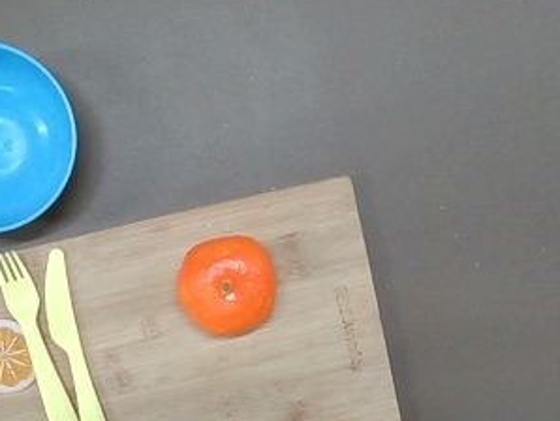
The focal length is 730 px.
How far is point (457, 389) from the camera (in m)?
0.596
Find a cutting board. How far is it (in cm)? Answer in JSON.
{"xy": [277, 410], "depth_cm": 58.3}
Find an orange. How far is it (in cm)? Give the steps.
Location: (226, 275)
Opposite edges: (179, 298), (275, 274)
Size in pixels = √((275 - 179)² + (298 - 274)²) = 99 px
Physical size ≈ 7.2 cm
Distance from the camera = focal length · physical size / size in pixels = 730 · 7.2 / 99 = 53.1 cm
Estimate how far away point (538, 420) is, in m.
0.600
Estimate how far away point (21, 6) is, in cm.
55.9
